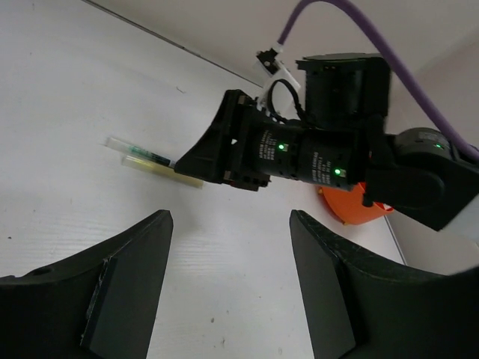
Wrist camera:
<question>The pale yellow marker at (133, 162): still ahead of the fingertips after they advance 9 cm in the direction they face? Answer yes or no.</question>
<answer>Yes</answer>
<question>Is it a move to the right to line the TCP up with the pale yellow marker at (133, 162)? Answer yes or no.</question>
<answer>No</answer>
